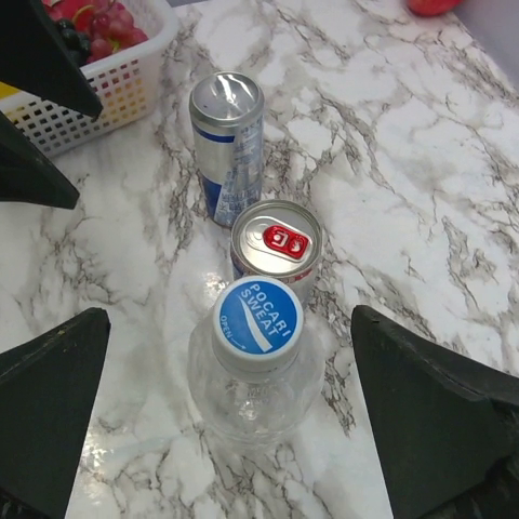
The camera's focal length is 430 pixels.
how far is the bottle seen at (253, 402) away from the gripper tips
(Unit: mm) 41 mm
